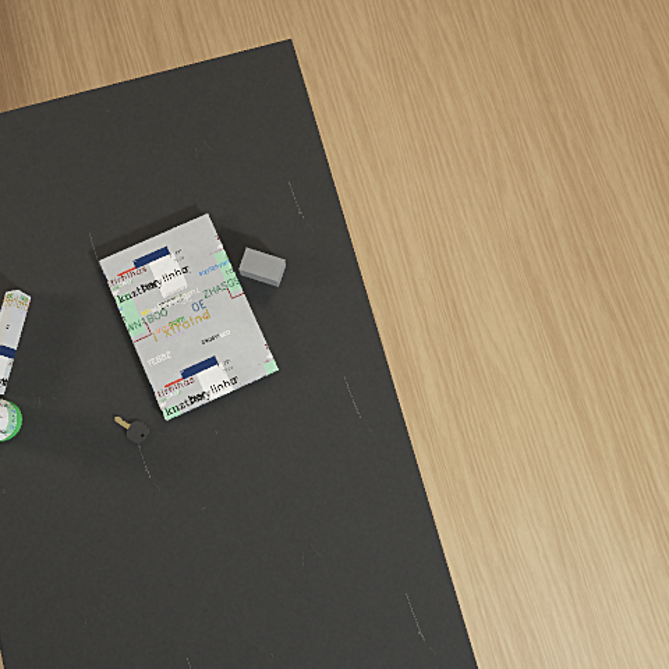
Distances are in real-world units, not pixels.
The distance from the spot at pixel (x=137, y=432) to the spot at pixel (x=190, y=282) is 0.194m.
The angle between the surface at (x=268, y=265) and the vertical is 90 deg.
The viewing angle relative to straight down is 10 deg.
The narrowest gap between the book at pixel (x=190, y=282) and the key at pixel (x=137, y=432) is 0.025m.
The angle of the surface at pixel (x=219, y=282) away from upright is 90 deg.
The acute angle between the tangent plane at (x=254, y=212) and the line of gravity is 90 deg.
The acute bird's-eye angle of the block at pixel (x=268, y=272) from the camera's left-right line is 18 deg.
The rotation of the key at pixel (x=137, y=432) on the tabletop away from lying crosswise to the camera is 32 deg.
